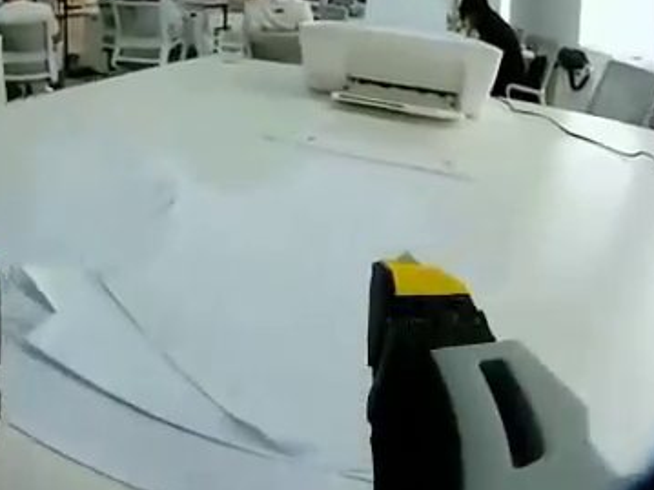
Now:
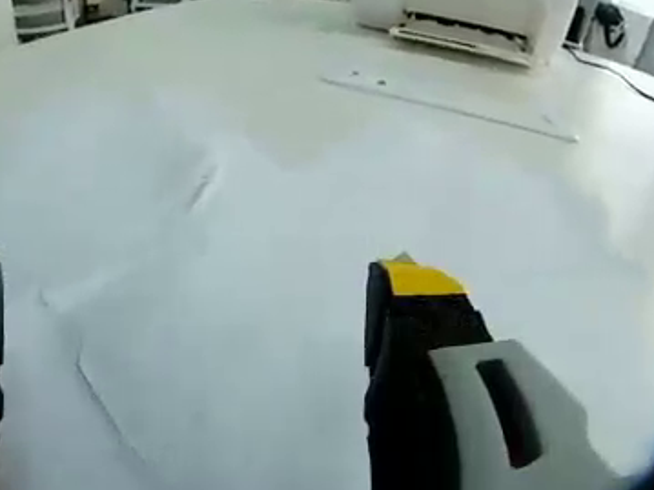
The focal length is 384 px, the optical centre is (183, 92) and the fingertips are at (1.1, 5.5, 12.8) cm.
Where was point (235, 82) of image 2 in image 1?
[201, 139]
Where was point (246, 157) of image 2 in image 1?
[206, 199]
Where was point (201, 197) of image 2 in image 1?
[166, 230]
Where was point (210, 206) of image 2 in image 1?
[174, 238]
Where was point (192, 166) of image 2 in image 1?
[160, 205]
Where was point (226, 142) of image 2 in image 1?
[189, 187]
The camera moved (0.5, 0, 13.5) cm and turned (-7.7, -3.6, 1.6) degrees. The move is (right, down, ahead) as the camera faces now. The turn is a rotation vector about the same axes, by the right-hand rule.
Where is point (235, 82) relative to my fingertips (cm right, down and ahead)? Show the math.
Same point in image 1: (201, 139)
Lens distortion: small
Corrected for the turn = (201, 139) rotated by (7.7, 3.6, -1.6) degrees = (226, 86)
Disparity in x = 226 - 235 = -9 px, too small to triangulate
Depth ≈ 38.0 cm
Right of the camera = (x - centre x) × depth / focal length = (235 - 183) × 38.0 / 384 = 5.1 cm
Down from the camera = (y - centre y) × depth / focal length = (82 - 92) × 38.0 / 384 = -1.0 cm
From the fingertips = (right, down, depth) - fingertips = (5.1, -1.0, 38.0) - (1.1, 5.5, 12.8) = (4.0, -6.5, 25.2) cm
Between the fingers? no
